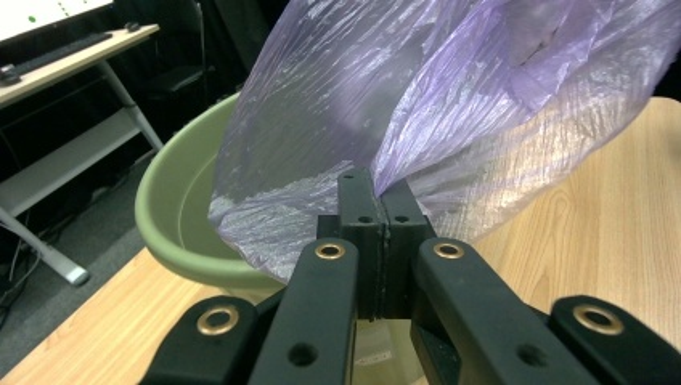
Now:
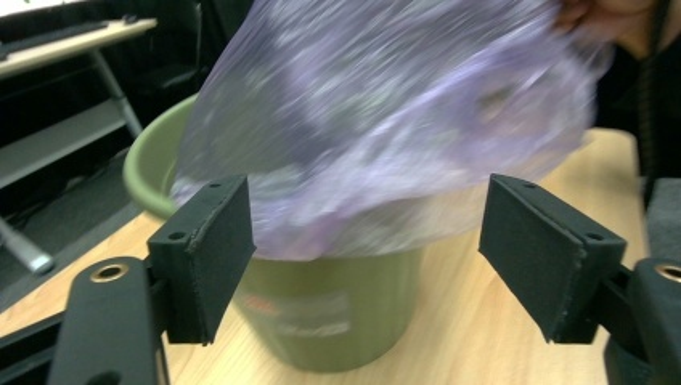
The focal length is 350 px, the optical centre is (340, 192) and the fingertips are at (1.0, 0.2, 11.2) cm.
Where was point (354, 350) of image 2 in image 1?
[399, 375]
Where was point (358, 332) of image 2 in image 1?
[400, 360]
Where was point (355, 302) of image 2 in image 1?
[394, 333]
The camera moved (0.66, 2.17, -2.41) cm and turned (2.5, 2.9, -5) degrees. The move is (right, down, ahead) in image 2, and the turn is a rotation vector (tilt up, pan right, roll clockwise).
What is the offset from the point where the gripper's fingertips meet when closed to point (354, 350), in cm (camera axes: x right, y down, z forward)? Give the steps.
In image 1: (399, 375)
Lens distortion: small
Corrected for the turn = (399, 375) rotated by (-2.5, -2.9, 5) degrees = (365, 397)
Shift in y = 397 - 350 = 47 px
Pixels from centre = 397 - 192 = 205 px
Depth = (focal length * move down - pixels from centre * move ahead) / shift = (350 * 2.17 - 205 * (-2.41)) / 47 = (759.5 - (-494.05)) / 47 = 1253.55 / 47 = 26.7 cm
Right of the camera = (x - centre x) * depth / focal length = (354 - 340) * 26.7 / 350 = 1.1 cm
Down from the camera = (y - centre y) * depth / focal length = (350 - 192) * 26.7 / 350 = 12.1 cm
From the fingertips = (right, down, depth) - fingertips = (1.1, 12.1, 26.7) - (1.0, 0.2, 11.2) = (0.1, 11.9, 15.5) cm
Between the fingers? no
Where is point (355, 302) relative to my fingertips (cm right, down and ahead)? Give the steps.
In image 1: (394, 333)
Lens distortion: small
Corrected for the turn = (394, 333) rotated by (-2.5, -2.9, 5) degrees = (364, 354)
Shift in y = 354 - 302 = 52 px
Pixels from centre = 354 - 192 = 162 px
Depth = (focal length * move down - pixels from centre * move ahead) / shift = (350 * 2.17 - 162 * (-2.41)) / 52 = (759.5 - (-390.42)) / 52 = 1149.92 / 52 = 22.1 cm
Right of the camera = (x - centre x) * depth / focal length = (355 - 340) * 22.1 / 350 = 0.9 cm
Down from the camera = (y - centre y) * depth / focal length = (302 - 192) * 22.1 / 350 = 6.9 cm
From the fingertips = (right, down, depth) - fingertips = (0.9, 6.9, 22.1) - (1.0, 0.2, 11.2) = (-0.1, 6.7, 10.9) cm
Between the fingers? no
